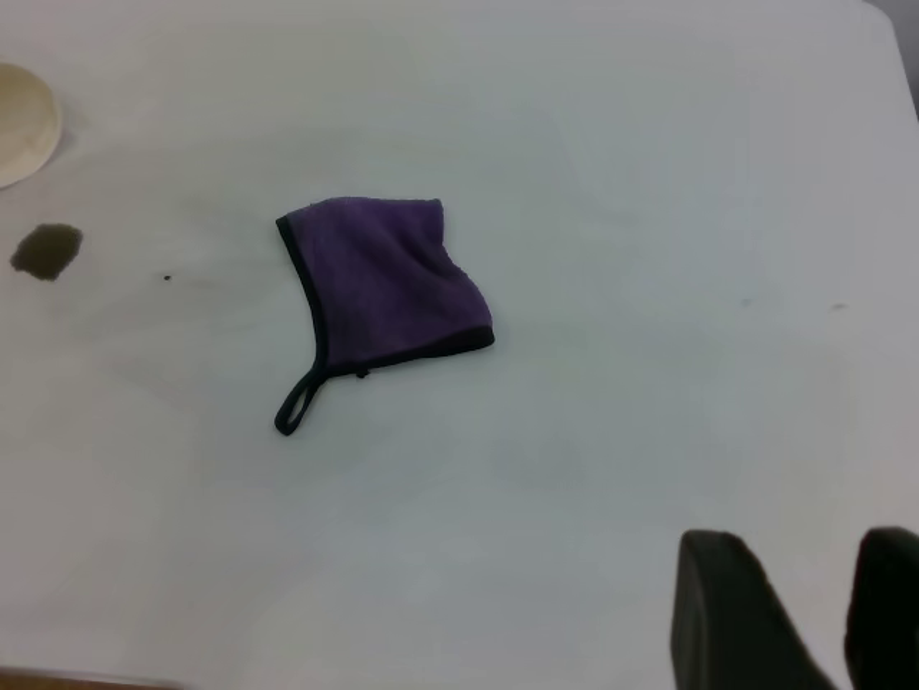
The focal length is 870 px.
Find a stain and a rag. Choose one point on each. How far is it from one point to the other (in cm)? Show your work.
Stain: pixel (46, 252), depth ≈ 57.3 cm
Rag: pixel (381, 281), depth ≈ 55.9 cm
Difference across the image ≈ 21.9 cm
Depth difference = 57.3 - 55.9 = 1.4 cm
Distance = √(difference across the image² + depth difference²) = √(21.9² + 1.4²) = 21.9 cm
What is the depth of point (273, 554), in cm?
47.6
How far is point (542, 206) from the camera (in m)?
0.603
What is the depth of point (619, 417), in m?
0.522
